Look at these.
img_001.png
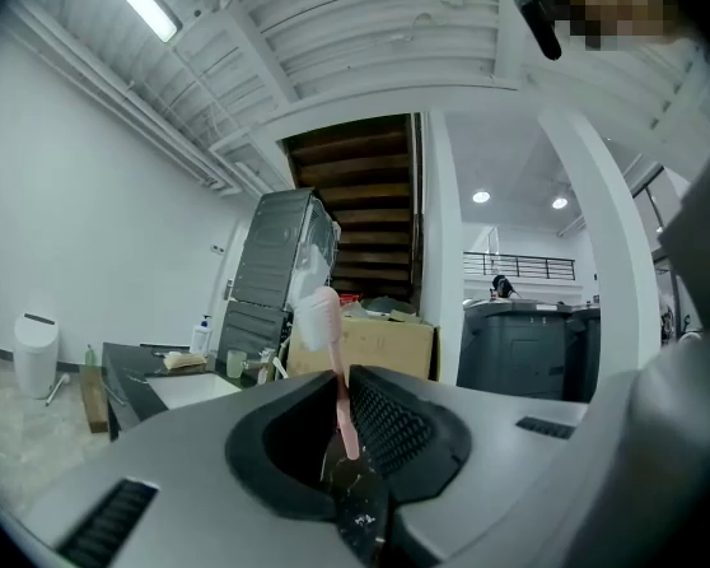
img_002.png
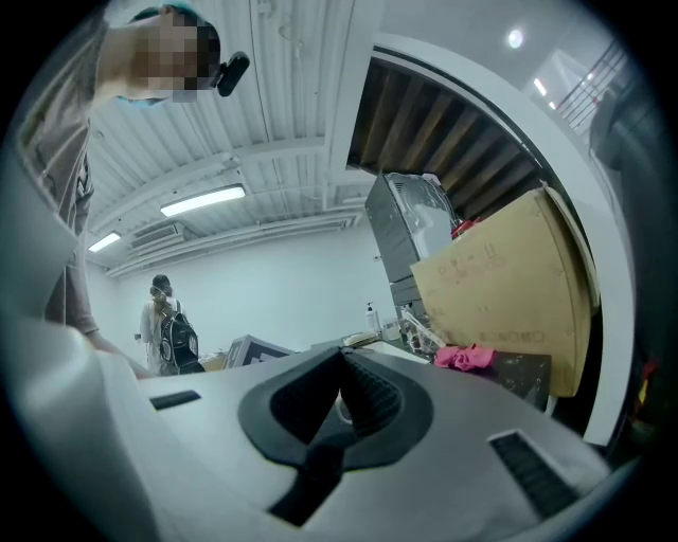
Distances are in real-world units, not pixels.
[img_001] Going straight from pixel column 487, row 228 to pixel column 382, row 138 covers 665 centimeters.
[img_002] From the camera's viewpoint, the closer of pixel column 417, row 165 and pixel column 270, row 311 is pixel column 417, row 165.
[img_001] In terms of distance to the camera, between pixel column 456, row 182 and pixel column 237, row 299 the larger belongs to pixel column 237, row 299.
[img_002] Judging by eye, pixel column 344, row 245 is 298 centimeters from the camera.
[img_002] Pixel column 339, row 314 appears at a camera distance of 265 centimeters.
